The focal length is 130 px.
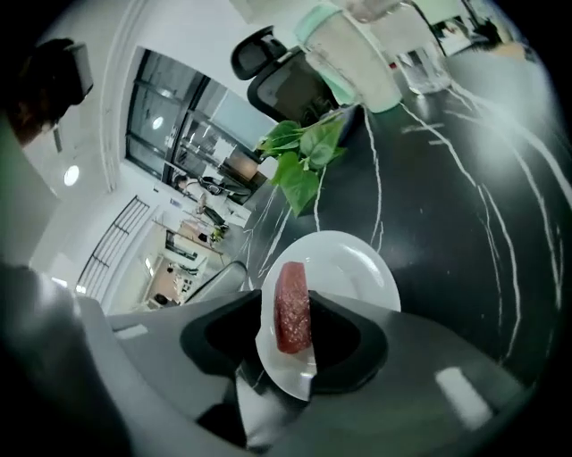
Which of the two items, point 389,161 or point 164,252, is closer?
point 389,161

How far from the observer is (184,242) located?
4.296 m

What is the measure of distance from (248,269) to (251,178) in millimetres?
3535

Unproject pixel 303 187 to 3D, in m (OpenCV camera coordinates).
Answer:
(0.031, -0.063, 0.208)

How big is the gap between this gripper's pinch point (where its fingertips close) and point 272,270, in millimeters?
74

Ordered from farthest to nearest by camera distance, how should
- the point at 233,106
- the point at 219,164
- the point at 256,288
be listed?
the point at 219,164 → the point at 233,106 → the point at 256,288

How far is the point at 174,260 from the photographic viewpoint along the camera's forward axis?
15.201 feet

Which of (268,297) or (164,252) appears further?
(164,252)

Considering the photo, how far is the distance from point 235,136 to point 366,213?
337.7 centimetres

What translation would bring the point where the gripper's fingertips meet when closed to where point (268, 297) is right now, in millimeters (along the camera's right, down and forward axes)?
(-12, 36, 52)

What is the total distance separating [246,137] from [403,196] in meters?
3.312

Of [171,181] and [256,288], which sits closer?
[256,288]

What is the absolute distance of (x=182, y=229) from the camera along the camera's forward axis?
4088mm

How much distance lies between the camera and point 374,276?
0.084 meters

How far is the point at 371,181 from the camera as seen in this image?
0.130 m

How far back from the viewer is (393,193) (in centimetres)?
10.4

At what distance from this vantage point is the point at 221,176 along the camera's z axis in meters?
3.382

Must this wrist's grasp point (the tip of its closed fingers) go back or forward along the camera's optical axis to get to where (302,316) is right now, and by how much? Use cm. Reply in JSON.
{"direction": "back", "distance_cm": 2.9}

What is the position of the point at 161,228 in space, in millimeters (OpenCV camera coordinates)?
(-4653, 26, 4092)

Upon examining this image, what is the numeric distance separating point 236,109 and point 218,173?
67.42 inches

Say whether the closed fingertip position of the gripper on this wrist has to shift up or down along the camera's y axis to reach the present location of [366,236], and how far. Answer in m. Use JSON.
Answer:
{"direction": "up", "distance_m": 0.045}

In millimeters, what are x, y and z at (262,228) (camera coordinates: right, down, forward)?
(-50, 4, 305)

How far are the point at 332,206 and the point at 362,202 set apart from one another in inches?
1.53

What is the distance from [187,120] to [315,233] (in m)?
3.885

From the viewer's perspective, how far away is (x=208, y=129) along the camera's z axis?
2.424 m

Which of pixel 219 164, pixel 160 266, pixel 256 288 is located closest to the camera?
pixel 256 288

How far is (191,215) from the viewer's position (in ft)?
13.594
